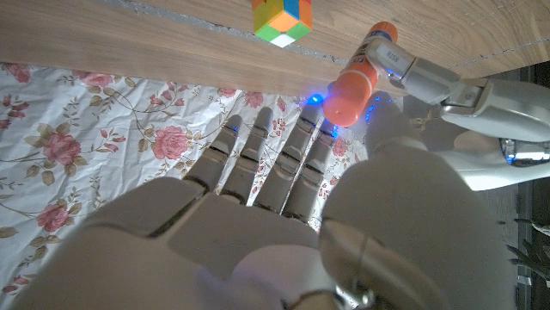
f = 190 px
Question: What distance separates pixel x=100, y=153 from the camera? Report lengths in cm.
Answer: Maybe 42 cm.

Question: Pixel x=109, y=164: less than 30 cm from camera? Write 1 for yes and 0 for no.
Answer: 0

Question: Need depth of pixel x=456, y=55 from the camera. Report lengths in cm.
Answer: Roughly 44 cm from the viewpoint.

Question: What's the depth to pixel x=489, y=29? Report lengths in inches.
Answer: Somewhere near 14 in.

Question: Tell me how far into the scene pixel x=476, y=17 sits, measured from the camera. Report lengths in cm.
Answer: That's 31 cm.

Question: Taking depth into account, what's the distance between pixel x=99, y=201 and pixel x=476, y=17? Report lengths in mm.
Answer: The distance is about 767 mm.

